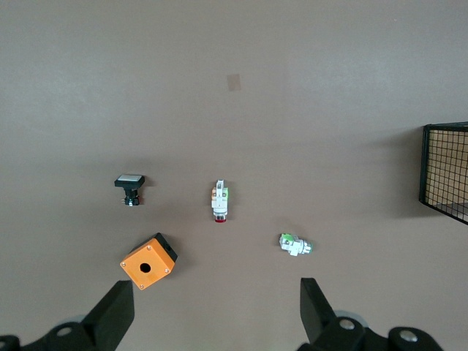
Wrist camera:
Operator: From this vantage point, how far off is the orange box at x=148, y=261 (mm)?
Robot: 548 mm
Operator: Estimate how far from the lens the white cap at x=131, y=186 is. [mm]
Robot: 552 mm
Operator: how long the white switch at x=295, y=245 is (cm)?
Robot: 6.8 cm
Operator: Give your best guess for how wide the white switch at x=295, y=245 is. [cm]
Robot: 3.8 cm
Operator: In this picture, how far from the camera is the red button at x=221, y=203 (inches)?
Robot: 21.7 in
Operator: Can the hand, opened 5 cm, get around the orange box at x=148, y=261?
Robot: no
